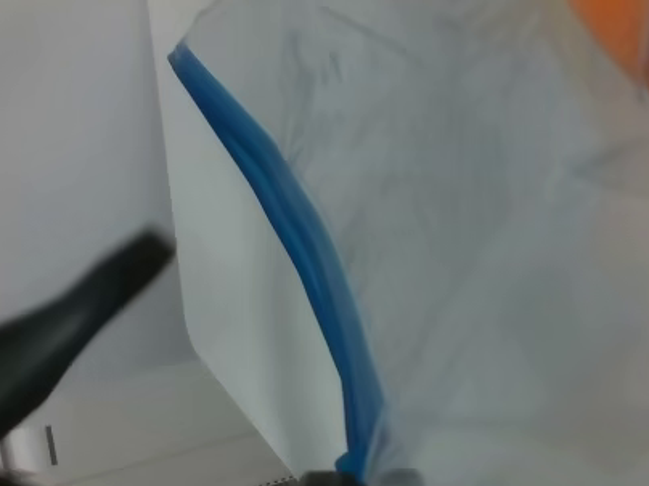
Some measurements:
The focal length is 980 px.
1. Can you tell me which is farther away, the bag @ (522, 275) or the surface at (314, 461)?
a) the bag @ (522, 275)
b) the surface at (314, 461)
b)
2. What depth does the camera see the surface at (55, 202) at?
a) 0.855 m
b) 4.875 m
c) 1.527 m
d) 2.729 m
a)
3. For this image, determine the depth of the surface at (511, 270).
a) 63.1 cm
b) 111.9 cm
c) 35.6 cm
c)
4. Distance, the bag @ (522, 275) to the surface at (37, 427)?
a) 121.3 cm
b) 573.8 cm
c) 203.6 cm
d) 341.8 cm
a)
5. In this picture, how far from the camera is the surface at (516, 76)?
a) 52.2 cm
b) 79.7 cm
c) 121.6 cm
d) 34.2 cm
d)
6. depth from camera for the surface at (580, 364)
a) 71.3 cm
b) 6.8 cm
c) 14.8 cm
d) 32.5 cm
d)
